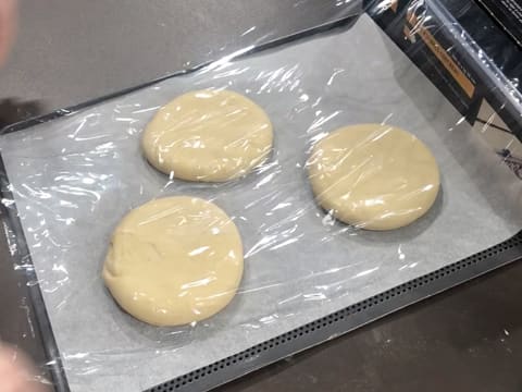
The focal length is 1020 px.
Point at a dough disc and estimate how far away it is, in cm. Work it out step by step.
Position in the image: (174, 261)
Edges: (107, 284), (239, 239)
Apparent size = sqrt((239 - 107)^2 + (284 - 239)^2) = 139 px
Actual size ≈ 13.0 cm
Distance from the camera = focal length * actual size / apparent size = 1020 * 13.0 / 139 = 95.4 cm
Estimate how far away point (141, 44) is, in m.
1.160
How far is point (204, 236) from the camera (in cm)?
96.4
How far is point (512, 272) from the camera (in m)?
0.987
